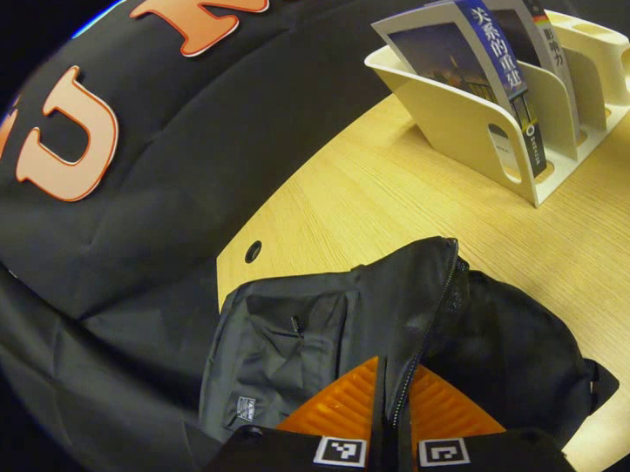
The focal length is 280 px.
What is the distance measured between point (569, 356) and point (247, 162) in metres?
0.657

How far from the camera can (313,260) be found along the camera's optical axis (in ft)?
1.405

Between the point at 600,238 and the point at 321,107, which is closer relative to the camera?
the point at 600,238

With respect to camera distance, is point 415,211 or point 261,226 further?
point 261,226

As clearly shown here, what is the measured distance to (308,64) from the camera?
49.0cm

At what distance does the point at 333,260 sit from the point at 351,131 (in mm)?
372

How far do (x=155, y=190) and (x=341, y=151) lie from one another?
1.423 ft

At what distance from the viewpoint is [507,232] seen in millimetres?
234

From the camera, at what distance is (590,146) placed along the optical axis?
0.634ft

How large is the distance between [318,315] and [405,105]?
324 millimetres

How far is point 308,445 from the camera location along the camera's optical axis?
0.198 ft

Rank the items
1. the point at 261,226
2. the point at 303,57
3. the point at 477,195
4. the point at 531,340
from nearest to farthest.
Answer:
the point at 531,340 < the point at 477,195 < the point at 303,57 < the point at 261,226

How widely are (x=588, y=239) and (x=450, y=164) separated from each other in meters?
0.221

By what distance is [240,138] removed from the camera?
561 millimetres

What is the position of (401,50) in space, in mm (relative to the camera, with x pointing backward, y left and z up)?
(-255, -82, 257)

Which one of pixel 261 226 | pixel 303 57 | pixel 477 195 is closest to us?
pixel 477 195

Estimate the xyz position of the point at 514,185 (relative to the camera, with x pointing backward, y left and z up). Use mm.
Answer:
(-235, -205, 67)

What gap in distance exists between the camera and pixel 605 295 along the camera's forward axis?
131mm

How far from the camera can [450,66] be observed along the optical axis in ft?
0.675

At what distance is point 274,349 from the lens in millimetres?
312

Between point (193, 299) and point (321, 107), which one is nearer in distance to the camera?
point (321, 107)

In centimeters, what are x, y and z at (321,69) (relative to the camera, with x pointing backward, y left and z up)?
(-50.4, 1.4, 40.6)

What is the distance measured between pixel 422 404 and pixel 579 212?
26.2 cm
